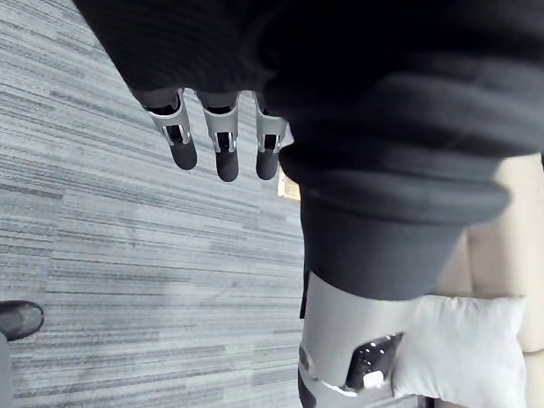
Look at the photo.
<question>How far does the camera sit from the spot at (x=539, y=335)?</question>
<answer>Roughly 0.901 m from the viewpoint.</answer>
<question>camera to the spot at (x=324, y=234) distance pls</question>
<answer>Depth: 0.066 m.</answer>
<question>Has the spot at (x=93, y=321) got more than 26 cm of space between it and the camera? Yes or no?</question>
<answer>Yes.</answer>
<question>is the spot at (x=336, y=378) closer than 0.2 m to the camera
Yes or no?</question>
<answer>Yes.</answer>
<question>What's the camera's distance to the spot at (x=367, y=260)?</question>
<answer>It's 0.064 m away.</answer>
